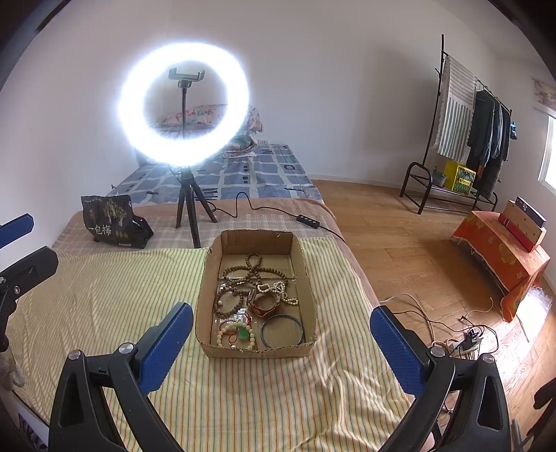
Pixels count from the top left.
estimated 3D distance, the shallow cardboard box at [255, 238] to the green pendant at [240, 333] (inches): 8.4
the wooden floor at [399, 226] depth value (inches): 51.6
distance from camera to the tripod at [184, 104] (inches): 12.9
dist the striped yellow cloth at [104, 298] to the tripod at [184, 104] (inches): 17.3
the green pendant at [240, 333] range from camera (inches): 12.4
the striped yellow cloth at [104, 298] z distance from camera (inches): 13.0
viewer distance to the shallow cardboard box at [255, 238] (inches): 18.2
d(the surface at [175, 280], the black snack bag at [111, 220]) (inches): 10.6
